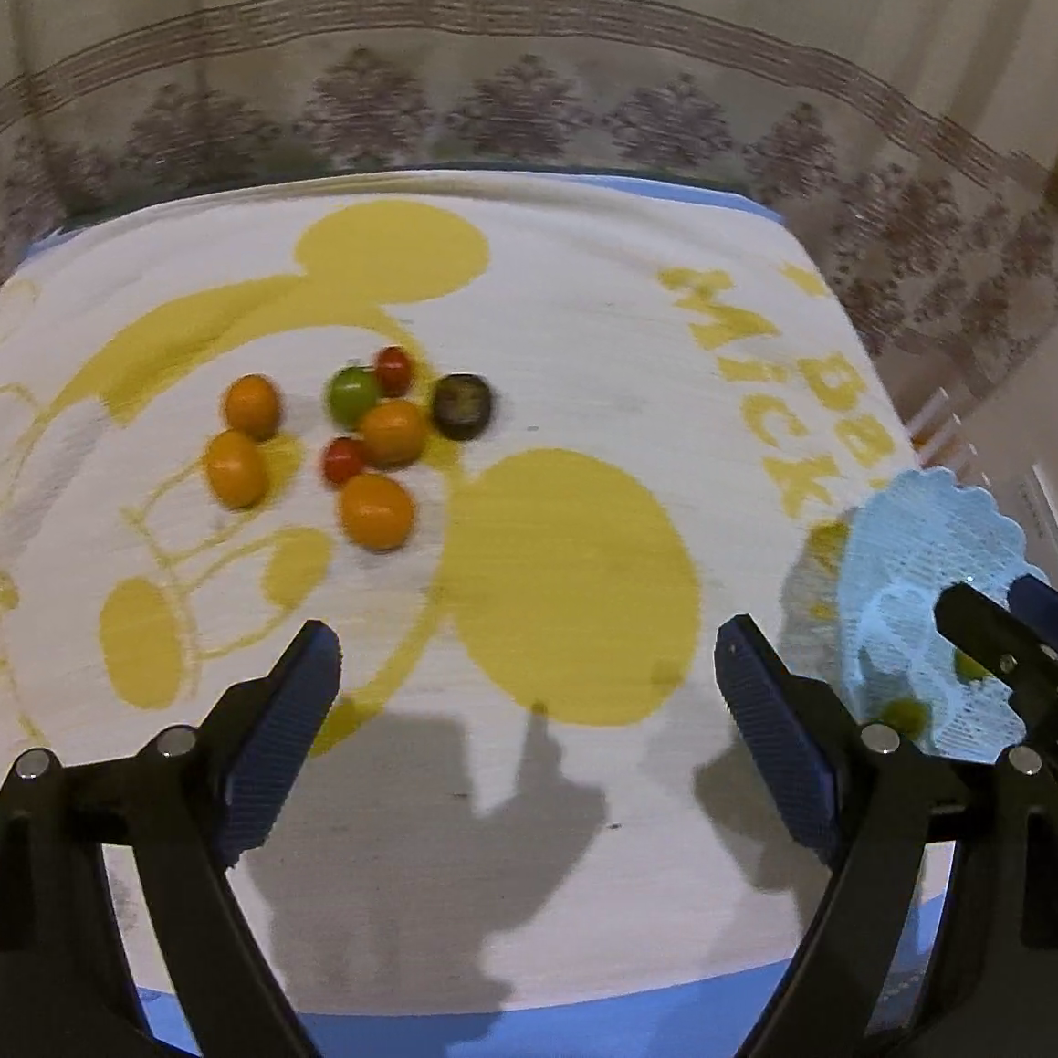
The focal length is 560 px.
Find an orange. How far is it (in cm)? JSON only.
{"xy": [378, 516], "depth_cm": 26.9}
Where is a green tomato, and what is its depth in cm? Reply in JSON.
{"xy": [352, 392], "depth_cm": 30.3}
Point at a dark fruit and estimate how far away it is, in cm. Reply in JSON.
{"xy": [459, 396], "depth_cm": 31.5}
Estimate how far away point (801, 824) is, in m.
0.069
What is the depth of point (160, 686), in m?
0.228
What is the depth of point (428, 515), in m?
0.301
